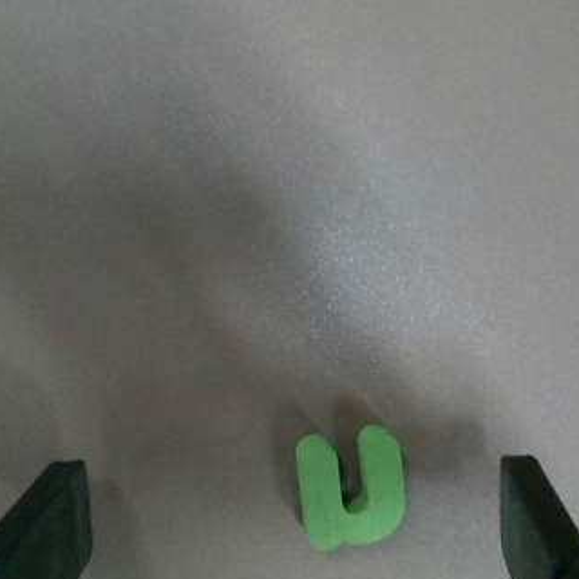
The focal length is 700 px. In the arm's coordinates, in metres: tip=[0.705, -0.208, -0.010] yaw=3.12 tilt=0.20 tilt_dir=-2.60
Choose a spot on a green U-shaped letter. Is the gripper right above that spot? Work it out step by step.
Green U-shaped letter: at (353, 525)
Where the gripper would land: (296, 473)
Offset right in the image: about 0.012 m
Offset up in the image: about -0.009 m
Image right, in the arm's axes = (cos(yaw), sin(yaw)) = (cos(3.12), sin(3.12)) = (-1.000, 0.022)
Image up, in the arm's axes = (-sin(yaw), cos(yaw)) = (-0.022, -1.000)
Move = offset right * image right + offset up * image up = 0.012 * (-1.000, 0.022) + (-0.009) * (-0.022, -1.000) = (-0.012, 0.009) m
Goal = tip + move = (0.705, -0.208) + (-0.012, 0.009) = (0.693, -0.199) m
Distance to move = sqrt((-0.012)^2 + 0.009^2) = 0.015 m
Lined up (within 0.02 m)? 0.015 < 0.02, so yes
